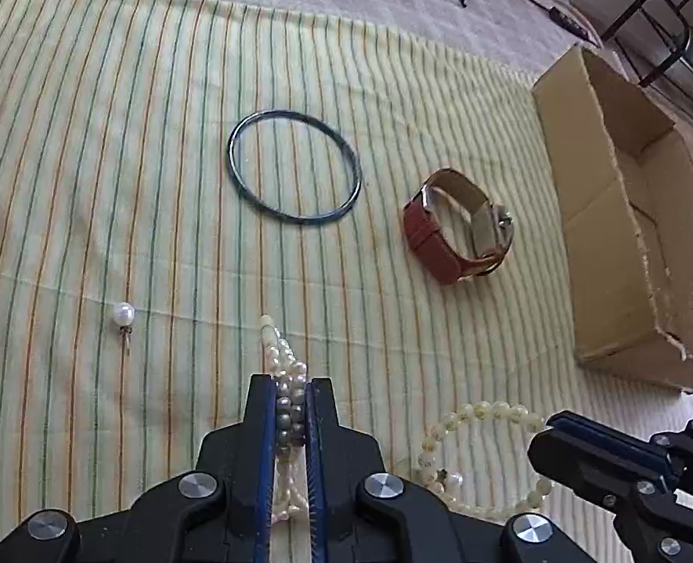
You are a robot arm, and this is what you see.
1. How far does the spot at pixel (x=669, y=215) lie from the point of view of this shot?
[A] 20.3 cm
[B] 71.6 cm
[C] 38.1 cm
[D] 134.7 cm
C
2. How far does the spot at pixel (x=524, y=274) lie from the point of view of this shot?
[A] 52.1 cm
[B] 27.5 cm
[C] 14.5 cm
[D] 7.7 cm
B
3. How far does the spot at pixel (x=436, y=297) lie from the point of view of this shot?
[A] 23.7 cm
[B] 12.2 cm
A
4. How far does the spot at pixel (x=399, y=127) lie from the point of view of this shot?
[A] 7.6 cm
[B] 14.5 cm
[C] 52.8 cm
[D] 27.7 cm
D
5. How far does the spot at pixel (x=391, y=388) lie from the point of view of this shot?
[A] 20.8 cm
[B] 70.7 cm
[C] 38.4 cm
A
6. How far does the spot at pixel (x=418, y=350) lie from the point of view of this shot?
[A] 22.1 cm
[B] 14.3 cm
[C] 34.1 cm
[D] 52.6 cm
A
